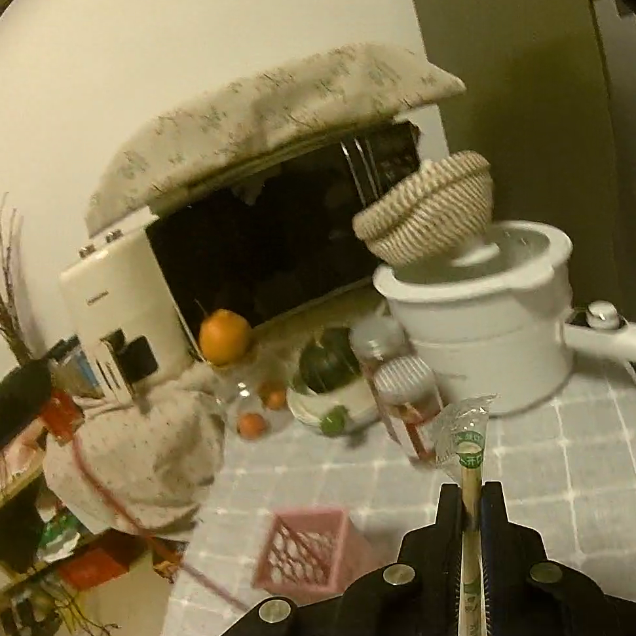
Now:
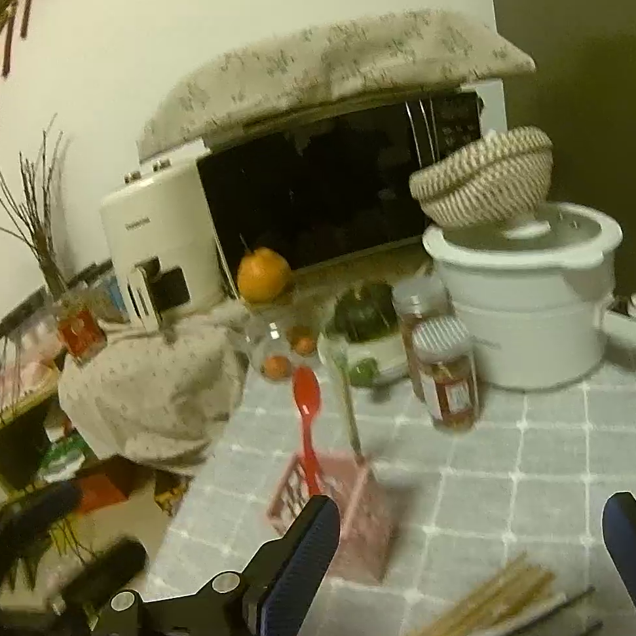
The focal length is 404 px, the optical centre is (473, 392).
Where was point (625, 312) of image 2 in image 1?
[584, 323]
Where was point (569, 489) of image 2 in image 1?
[553, 509]
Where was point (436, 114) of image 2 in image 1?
[373, 150]
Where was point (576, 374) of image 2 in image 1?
[546, 392]
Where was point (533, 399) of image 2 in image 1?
[506, 424]
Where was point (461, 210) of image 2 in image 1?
[406, 246]
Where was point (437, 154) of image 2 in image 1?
[379, 190]
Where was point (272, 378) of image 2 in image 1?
[248, 437]
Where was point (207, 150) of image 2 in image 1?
[154, 216]
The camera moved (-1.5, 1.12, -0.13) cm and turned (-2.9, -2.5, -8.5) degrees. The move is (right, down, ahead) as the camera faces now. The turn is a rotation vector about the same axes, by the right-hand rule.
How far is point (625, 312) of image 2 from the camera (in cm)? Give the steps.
In image 1: (584, 323)
Lens distortion: too large to triangulate
Estimated depth ≈ 41.2 cm
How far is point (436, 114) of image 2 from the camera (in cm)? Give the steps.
In image 1: (373, 150)
Lens distortion: too large to triangulate
Estimated depth ≈ 50.6 cm
